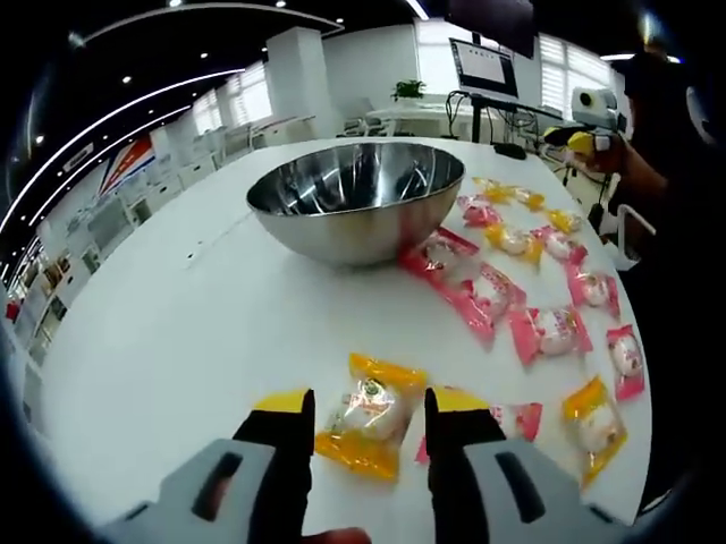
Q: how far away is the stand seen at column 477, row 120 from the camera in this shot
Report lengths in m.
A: 0.803
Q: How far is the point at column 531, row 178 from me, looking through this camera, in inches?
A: 15.3
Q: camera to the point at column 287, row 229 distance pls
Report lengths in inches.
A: 5.9
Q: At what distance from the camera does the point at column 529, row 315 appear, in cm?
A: 15.3
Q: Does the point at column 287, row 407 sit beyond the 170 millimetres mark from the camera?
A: No
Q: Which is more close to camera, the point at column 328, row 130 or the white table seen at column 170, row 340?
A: white table seen at column 170, row 340
